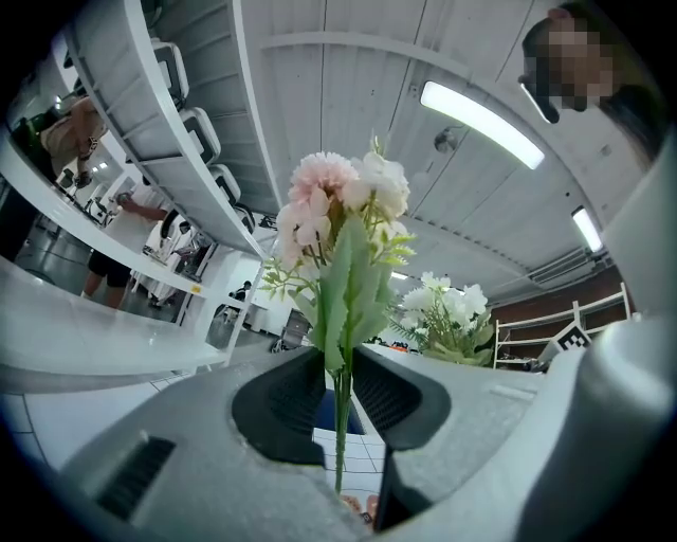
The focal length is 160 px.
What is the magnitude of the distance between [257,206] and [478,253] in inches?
131.06

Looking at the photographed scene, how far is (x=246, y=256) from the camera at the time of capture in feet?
15.424

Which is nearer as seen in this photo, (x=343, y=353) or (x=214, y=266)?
(x=343, y=353)

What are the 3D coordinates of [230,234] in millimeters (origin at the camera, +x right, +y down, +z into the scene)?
(-759, -233, 992)

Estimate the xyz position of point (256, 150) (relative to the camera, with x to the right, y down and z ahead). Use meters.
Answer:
(-0.500, -0.719, 0.792)

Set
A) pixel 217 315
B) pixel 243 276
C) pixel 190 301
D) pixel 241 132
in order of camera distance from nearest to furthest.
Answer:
pixel 241 132, pixel 190 301, pixel 217 315, pixel 243 276

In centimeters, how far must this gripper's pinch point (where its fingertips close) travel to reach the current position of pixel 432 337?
20.1

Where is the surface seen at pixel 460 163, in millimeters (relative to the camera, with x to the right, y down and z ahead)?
(1363, -1156, 1326)

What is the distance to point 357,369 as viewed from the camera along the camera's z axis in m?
0.095

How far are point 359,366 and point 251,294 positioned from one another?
1.342 metres

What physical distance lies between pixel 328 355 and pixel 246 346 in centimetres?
368.5

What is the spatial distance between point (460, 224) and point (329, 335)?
287.3 cm

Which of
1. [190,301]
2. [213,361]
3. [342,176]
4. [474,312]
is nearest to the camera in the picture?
[342,176]

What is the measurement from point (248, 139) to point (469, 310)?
1227mm

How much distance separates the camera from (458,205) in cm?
183.4

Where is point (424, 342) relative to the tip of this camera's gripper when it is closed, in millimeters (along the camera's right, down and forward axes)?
(140, 74, 128)

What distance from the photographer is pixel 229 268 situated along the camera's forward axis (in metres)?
1.416

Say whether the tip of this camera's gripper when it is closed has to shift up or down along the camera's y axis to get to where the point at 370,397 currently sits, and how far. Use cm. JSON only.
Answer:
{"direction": "down", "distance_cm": 2.6}

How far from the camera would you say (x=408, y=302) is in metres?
0.274

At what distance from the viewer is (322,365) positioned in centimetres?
9.6

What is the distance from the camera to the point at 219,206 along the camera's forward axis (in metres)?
0.669

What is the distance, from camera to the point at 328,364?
94 millimetres

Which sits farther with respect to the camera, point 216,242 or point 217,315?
point 217,315

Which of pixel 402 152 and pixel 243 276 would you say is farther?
pixel 243 276

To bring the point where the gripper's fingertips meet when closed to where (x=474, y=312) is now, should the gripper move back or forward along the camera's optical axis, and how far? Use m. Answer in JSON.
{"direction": "forward", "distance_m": 0.102}

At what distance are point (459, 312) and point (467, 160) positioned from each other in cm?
201.0

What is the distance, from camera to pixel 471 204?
67.88 inches
